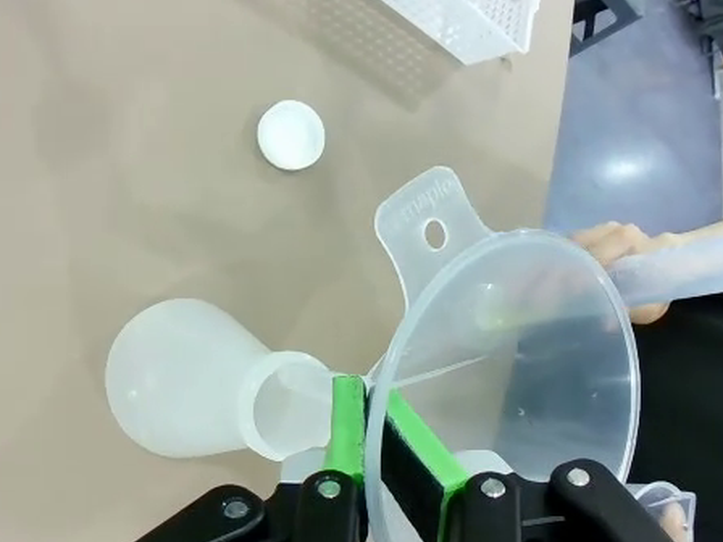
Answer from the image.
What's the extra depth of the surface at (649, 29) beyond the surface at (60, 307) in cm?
about 247.9 centimetres
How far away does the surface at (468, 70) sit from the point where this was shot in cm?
about 57.2 centimetres
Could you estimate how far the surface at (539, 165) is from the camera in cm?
about 62.2 centimetres
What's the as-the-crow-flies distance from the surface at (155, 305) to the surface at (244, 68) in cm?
about 19.3 centimetres
